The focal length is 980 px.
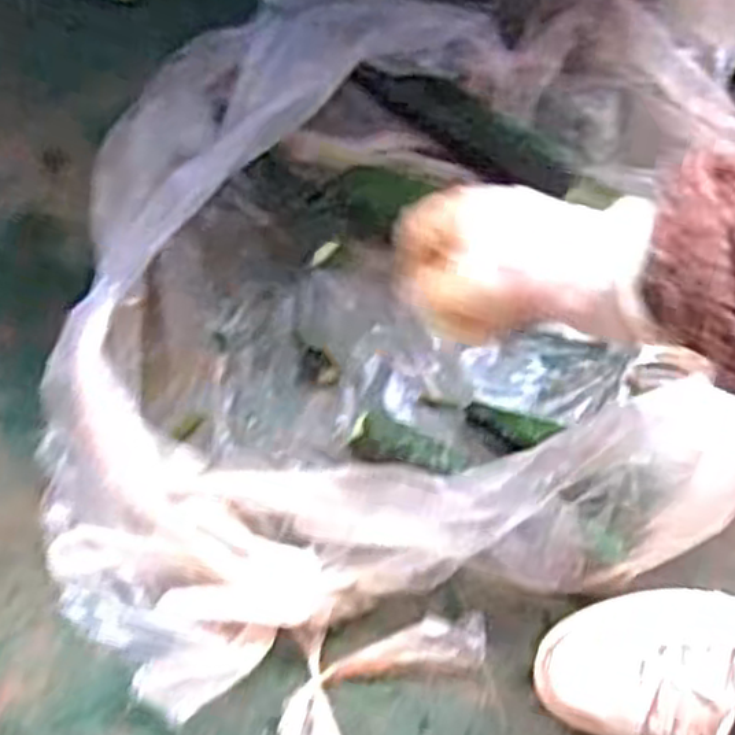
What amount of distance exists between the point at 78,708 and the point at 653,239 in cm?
47.0

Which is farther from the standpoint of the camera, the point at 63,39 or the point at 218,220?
the point at 63,39

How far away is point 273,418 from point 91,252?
0.650ft

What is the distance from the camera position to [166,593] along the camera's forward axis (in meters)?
0.620

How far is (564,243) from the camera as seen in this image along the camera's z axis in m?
0.431

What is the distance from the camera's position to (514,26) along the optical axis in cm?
81.6

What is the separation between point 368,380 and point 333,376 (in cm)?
2.5

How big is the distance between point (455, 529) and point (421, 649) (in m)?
0.086

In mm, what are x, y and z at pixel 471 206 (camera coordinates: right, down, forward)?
(49, -75, 472)

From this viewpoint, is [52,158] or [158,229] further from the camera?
[52,158]

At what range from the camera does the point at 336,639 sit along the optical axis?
633mm

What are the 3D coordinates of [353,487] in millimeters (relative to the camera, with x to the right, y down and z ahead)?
(-9, 76, 611)

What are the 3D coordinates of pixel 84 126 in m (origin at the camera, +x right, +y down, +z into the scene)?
(-0.227, -0.190, 0.836)

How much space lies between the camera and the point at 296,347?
0.719 meters

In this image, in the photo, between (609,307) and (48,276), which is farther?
(48,276)

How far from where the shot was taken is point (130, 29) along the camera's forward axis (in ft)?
2.867

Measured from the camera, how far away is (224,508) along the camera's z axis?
24.54 inches

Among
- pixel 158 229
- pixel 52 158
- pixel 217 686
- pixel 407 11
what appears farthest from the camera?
pixel 52 158

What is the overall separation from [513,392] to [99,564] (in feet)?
0.997

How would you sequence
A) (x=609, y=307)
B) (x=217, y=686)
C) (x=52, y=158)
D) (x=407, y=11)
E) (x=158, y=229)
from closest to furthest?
(x=609, y=307), (x=217, y=686), (x=158, y=229), (x=407, y=11), (x=52, y=158)

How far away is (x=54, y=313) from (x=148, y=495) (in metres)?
0.203

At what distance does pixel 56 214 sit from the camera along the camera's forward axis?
801 mm

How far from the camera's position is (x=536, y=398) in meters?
0.684
